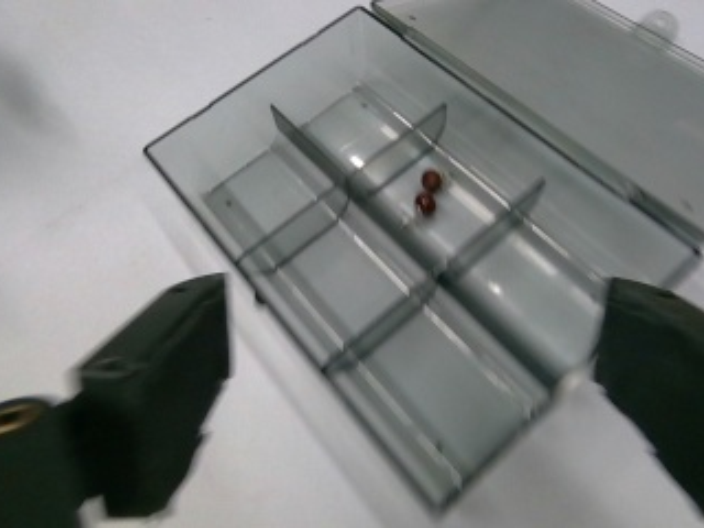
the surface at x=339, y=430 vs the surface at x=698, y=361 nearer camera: surface at x=698, y=361
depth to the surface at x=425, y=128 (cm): 22.3
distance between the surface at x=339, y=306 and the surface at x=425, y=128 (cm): 9.2
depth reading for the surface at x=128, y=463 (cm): 6.4
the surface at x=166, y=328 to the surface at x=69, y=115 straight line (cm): 27.6
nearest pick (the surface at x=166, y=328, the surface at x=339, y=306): surface at x=166, y=328
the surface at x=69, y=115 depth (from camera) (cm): 29.0
